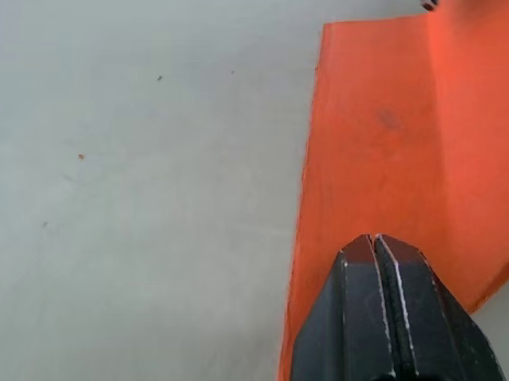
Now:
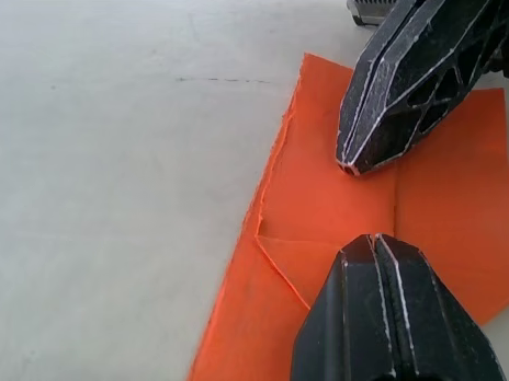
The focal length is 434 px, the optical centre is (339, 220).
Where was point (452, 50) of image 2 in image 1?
moved
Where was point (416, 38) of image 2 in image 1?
moved
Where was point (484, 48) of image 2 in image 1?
moved
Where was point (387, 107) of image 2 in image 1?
moved
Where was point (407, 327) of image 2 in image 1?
on the gripper
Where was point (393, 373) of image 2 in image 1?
on the gripper
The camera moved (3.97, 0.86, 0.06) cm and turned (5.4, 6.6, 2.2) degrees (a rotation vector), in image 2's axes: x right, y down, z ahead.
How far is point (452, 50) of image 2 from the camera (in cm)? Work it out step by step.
Match in image 1: it moved, so can't triangulate
Depth ≈ 10.7 cm
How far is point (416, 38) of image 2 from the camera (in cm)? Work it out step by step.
Match in image 1: it moved, so can't triangulate
Depth ≈ 11.0 cm
